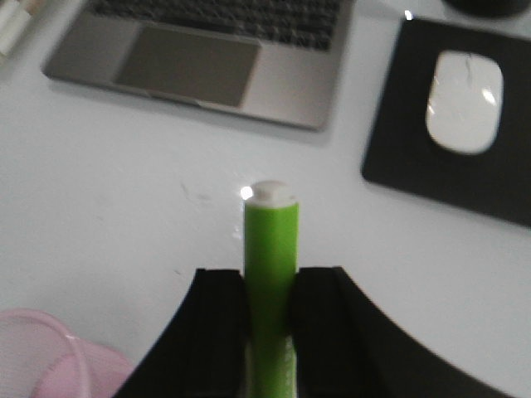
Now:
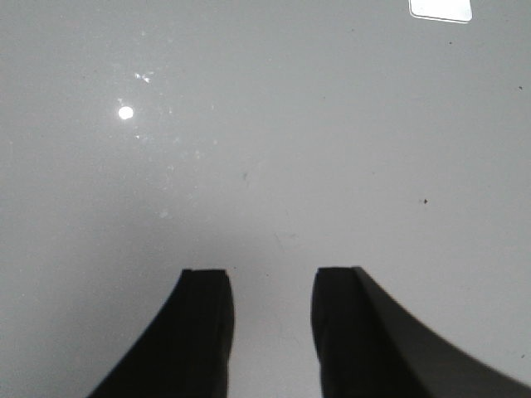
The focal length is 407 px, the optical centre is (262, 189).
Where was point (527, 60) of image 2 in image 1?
out of view
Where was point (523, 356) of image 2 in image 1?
out of view
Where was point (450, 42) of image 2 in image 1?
out of view
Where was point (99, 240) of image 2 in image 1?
out of view
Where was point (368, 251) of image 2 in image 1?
out of view
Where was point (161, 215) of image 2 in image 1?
out of view
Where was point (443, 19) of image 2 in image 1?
out of view
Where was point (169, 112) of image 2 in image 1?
out of view
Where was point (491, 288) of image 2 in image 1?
out of view
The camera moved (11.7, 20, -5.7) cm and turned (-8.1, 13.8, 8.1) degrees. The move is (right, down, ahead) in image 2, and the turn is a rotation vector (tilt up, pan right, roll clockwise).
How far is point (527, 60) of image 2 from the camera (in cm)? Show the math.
Same point in image 1: out of view, so can't triangulate
Depth ≈ 40.8 cm
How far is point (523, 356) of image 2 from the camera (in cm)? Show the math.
Same point in image 1: out of view, so can't triangulate
Depth ≈ 30.3 cm
